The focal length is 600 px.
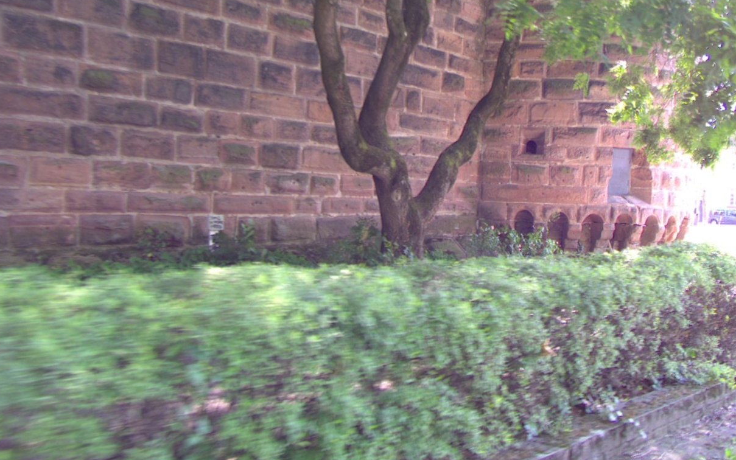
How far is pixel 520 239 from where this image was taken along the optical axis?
34.5 ft

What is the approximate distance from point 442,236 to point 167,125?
5.82m

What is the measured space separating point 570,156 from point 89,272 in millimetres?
9159

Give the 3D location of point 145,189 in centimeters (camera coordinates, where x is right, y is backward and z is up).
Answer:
(-305, -844, 54)

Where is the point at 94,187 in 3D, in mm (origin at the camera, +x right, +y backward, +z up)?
(-3563, -8022, 538)

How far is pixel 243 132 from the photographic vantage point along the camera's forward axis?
9.29 m

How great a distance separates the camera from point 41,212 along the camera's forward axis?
7.70m

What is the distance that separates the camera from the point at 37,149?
25.0 feet

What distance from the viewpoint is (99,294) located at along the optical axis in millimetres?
6723

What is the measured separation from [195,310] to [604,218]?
8.95 meters

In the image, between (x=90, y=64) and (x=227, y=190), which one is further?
(x=227, y=190)

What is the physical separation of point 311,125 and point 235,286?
11.2ft

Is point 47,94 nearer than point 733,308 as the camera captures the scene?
No

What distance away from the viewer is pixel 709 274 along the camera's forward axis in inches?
164

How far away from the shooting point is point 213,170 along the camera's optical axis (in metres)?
9.01

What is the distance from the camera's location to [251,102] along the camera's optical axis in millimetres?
9324

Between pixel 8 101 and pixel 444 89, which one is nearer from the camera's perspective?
pixel 8 101

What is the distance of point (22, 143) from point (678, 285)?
7310 millimetres

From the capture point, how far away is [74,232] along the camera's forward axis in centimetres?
793

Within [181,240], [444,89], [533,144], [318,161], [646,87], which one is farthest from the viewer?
[533,144]

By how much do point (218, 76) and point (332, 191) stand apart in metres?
2.63

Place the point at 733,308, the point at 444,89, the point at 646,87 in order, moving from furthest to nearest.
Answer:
the point at 444,89 → the point at 646,87 → the point at 733,308

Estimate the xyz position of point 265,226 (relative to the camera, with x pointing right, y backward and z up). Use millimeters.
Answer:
(-1605, -9554, 62)
